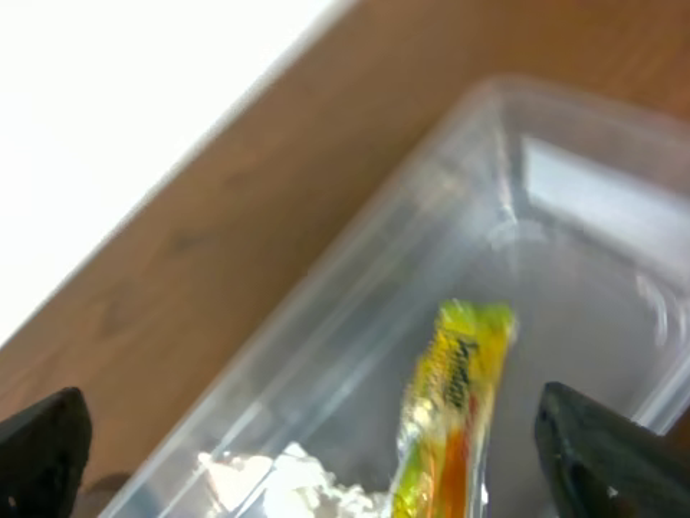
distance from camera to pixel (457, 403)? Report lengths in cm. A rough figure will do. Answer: around 25 cm
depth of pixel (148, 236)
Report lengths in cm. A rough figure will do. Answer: around 42 cm
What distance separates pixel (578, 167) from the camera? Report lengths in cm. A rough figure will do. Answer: around 23 cm
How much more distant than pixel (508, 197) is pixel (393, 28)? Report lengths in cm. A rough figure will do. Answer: around 13 cm
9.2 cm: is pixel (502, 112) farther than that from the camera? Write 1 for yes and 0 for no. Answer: 1
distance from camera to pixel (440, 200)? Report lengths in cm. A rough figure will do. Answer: around 25 cm
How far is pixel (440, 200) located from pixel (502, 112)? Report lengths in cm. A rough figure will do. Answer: around 5 cm
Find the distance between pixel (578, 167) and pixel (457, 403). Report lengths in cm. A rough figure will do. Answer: around 13 cm
